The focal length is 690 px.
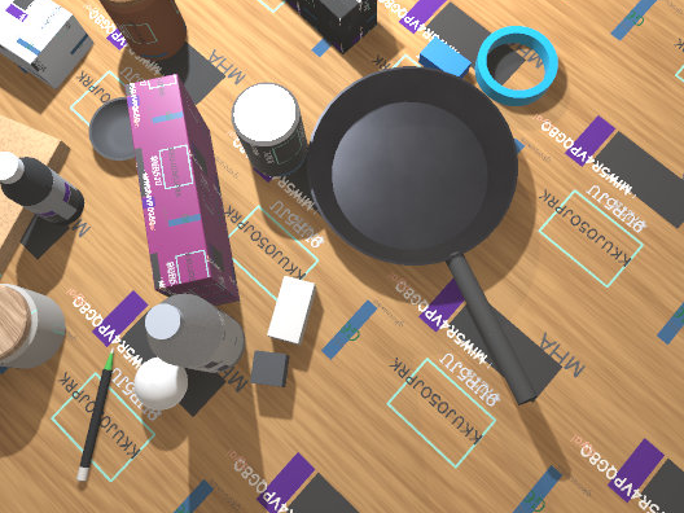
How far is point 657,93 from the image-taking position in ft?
2.736

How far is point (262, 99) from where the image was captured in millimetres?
732

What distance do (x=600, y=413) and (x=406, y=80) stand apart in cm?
43.7

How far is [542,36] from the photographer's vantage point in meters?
0.829

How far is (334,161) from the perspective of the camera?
826 mm

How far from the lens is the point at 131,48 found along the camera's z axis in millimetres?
854

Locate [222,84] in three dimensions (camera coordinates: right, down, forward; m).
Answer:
(-0.151, -0.216, 0.856)

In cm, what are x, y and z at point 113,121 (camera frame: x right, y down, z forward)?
(-28.3, -16.8, 84.5)

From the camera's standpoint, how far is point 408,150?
0.826 metres

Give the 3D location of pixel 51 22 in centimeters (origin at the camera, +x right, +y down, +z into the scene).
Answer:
(-34.5, -27.7, 80.5)

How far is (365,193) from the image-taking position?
81.6cm

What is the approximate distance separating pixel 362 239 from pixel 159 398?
27.9cm

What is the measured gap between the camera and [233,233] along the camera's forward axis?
816 mm

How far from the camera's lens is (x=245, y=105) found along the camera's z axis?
0.731 meters

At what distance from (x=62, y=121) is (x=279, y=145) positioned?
31.1cm
